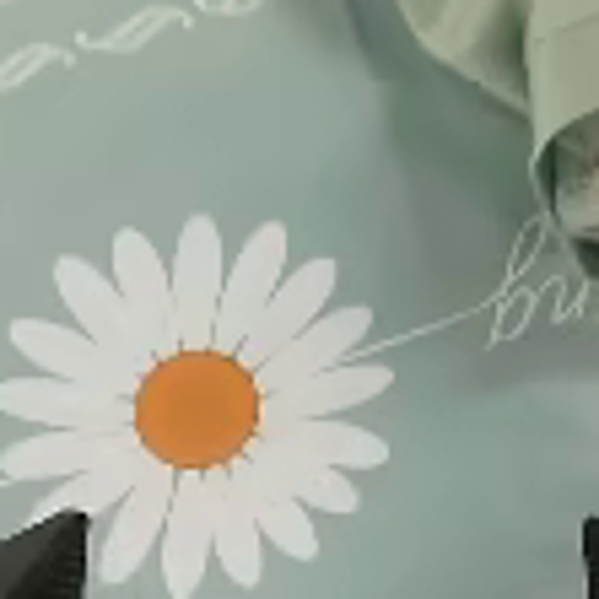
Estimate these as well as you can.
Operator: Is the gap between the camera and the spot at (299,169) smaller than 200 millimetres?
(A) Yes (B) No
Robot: B
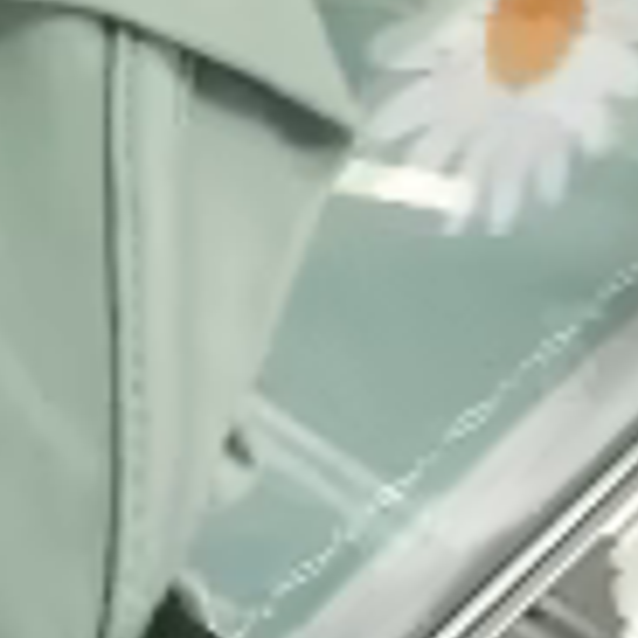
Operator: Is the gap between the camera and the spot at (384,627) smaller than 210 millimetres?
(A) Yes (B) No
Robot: B
